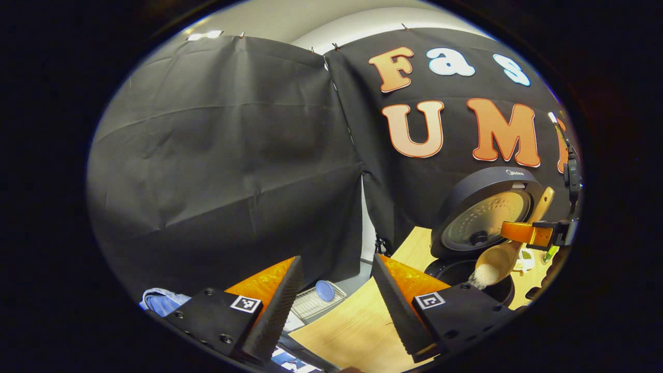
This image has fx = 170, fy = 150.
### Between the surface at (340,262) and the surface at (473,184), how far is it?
Just about 1.202 m.

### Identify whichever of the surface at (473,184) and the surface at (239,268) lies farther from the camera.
I'd go with the surface at (239,268).

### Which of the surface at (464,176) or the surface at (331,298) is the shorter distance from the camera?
The surface at (464,176) is nearer.

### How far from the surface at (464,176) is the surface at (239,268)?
About 1.036 m apart.

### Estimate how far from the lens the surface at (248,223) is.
I'd estimate 0.514 m.

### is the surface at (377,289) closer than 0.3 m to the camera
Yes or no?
no

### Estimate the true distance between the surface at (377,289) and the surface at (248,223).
They're about 0.500 m apart.

